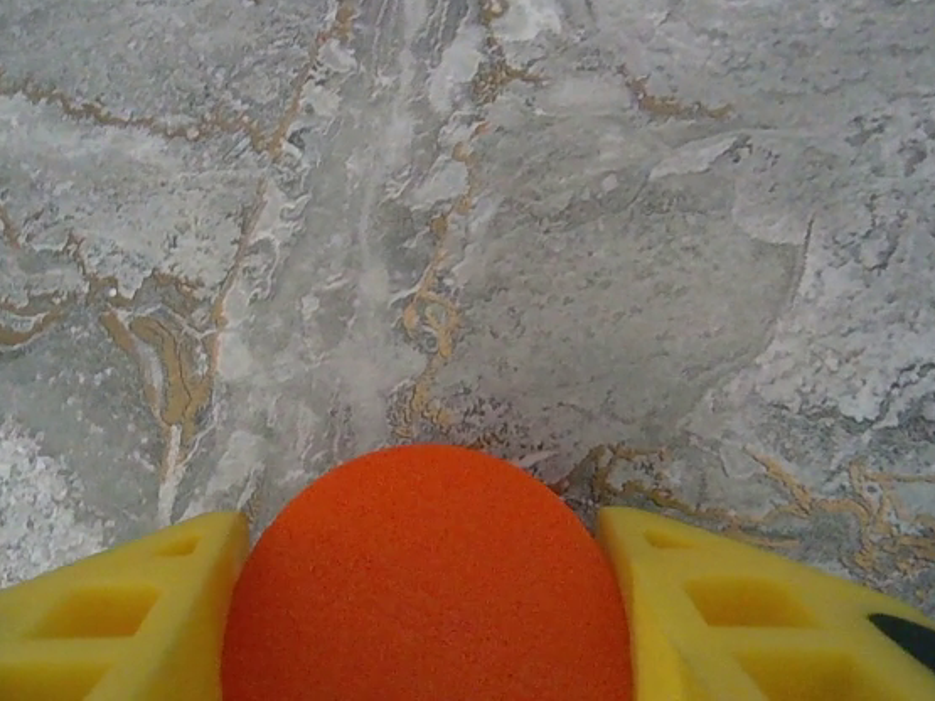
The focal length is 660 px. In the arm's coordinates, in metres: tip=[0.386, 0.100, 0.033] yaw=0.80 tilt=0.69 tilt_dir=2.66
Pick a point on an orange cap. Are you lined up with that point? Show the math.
Orange cap: pixel (428, 600)
Spot straight below the gripper: (420, 546)
Gap right in the image ≈ 0.005 m
Gap up in the image ≈ -0.004 m
Image right, in the arm's axes = (cos(yaw), sin(yaw)) = (cos(0.80), sin(0.80)) = (0.697, 0.717)
Image up, in the arm's axes = (-sin(yaw), cos(yaw)) = (-0.717, 0.697)
Move = gap right * image right + gap up * image up = 0.005 * (0.697, 0.717) + (-0.004) * (-0.717, 0.697) = (0.006, 0.001) m
Target = tip + move = (0.386, 0.100) + (0.006, 0.001) = (0.392, 0.101) m
Length of the move = sqrt(0.006^2 + 0.001^2) = 0.006 m
Lined up (within 0.02 m)? 0.006 < 0.02, so yes
